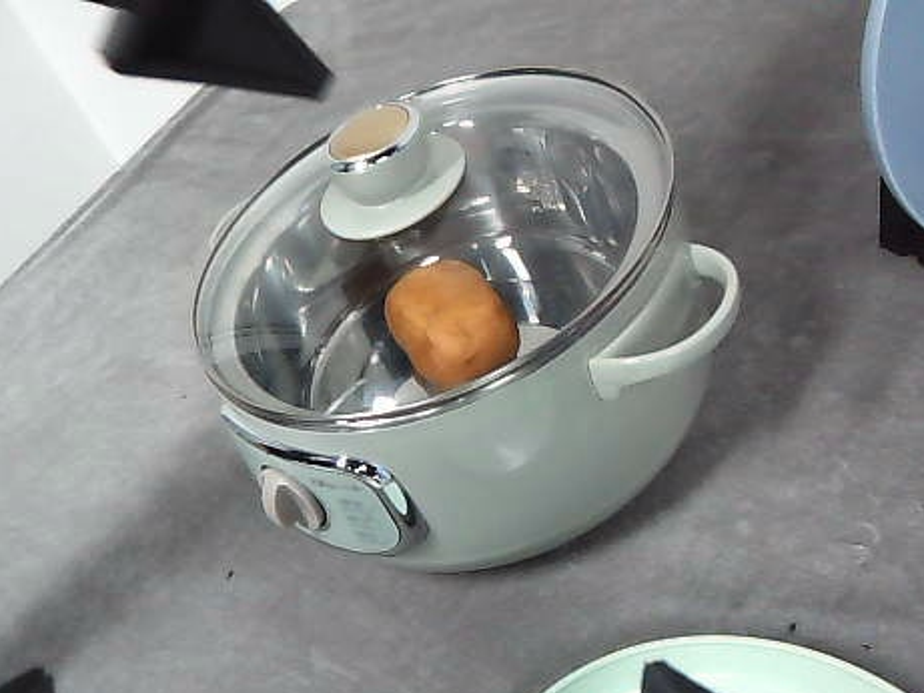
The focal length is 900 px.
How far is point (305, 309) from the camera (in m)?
0.520
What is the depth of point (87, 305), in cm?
79.9
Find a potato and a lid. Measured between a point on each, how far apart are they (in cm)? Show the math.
Potato: at (447, 319), depth ≈ 45.2 cm
Lid: at (524, 175), depth ≈ 49.2 cm
Difference in the image plane ≈ 9.6 cm
Depth difference = 49.2 - 45.2 = 4.0 cm
Total distance = √(difference in the image plane² + depth difference²) = √(9.6² + 4.0²) = 10.4 cm
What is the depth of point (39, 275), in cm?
86.9
